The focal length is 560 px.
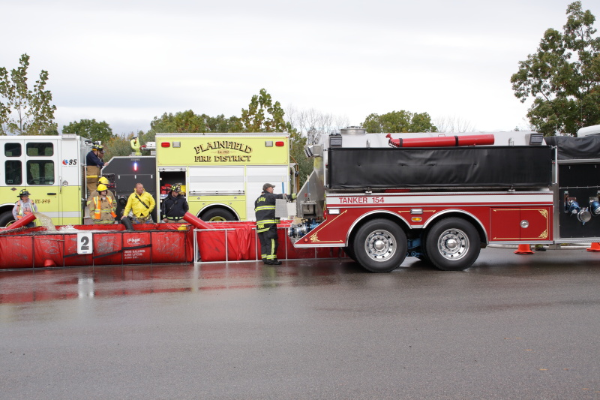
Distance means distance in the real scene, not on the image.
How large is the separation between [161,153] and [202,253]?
4.13m

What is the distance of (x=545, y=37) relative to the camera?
2423cm

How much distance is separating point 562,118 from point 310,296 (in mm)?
19691

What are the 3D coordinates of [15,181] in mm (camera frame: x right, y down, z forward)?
(-7488, -493, 14805)

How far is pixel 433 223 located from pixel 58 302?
6573 mm

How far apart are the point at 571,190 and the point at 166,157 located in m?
9.88

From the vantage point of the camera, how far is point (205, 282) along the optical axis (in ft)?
31.3

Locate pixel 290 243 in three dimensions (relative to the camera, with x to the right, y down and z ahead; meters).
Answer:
(-0.21, 0.97, 12.50)

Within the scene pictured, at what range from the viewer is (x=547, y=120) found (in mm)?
24250

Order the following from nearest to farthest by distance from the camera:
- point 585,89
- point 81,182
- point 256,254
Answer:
1. point 256,254
2. point 81,182
3. point 585,89

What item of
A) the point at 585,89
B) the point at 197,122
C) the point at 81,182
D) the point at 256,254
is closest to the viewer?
the point at 256,254

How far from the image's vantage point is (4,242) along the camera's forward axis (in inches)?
459

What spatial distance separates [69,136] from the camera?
587 inches

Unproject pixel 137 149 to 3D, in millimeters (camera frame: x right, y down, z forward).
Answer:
(-4752, -1471, 16469)

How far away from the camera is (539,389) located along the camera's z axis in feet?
14.5

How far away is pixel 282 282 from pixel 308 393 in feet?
16.5

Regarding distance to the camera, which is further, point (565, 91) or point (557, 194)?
point (565, 91)

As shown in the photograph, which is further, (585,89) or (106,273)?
(585,89)

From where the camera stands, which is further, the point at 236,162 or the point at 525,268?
the point at 236,162

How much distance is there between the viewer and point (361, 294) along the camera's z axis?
8.20 metres

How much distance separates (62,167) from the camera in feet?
48.8

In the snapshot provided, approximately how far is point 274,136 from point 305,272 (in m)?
5.91

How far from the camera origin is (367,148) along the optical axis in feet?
34.2
